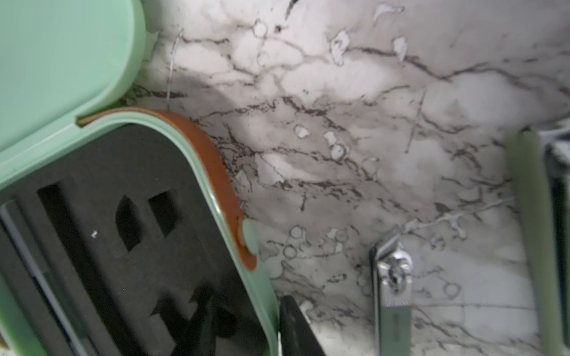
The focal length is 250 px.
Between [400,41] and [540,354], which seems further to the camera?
[540,354]

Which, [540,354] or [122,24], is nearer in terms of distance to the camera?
[122,24]

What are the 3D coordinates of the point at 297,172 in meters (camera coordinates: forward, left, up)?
(0.095, -0.004, 0.002)

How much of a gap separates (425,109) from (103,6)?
0.112 m

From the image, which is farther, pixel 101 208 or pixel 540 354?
pixel 540 354

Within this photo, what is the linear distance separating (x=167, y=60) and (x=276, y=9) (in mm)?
42

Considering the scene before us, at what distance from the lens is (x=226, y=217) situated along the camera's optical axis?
80mm

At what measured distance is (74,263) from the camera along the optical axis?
8.6cm

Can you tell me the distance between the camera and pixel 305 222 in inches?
3.92

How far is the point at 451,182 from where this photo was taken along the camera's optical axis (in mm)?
96

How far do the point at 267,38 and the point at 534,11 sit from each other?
8.0 cm

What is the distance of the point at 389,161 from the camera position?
9.5 cm

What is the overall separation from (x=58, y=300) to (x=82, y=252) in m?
0.023

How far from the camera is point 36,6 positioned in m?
0.073

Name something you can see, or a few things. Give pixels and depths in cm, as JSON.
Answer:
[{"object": "small clipper", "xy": [392, 302], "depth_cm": 9.5}]

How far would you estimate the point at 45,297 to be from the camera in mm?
91

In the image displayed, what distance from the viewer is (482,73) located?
8.9 centimetres

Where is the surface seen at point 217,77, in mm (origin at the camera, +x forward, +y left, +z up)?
(88, 24, 34)
